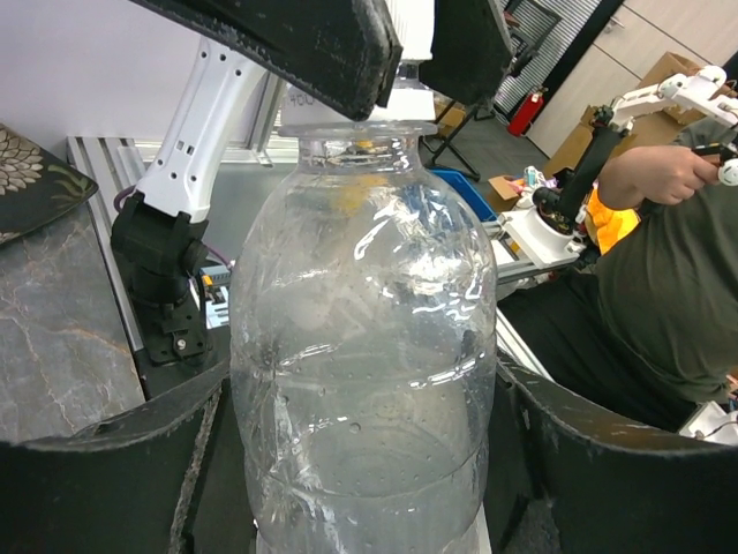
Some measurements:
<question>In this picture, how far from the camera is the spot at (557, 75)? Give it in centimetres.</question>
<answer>Depth: 374.9 cm.</answer>
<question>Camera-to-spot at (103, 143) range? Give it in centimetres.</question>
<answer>68.6 cm.</answer>
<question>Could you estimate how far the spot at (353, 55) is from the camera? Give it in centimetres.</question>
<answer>Close to 7.2 cm.</answer>
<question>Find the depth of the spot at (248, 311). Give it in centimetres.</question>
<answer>The spot at (248, 311) sits about 8.7 cm away.</answer>
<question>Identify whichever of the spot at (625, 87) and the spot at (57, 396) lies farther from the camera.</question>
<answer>The spot at (625, 87), by depth.</answer>
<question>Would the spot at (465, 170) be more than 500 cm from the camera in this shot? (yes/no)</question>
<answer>no</answer>
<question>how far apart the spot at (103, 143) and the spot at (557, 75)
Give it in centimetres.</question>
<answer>Roughly 392.1 cm in a straight line.</answer>
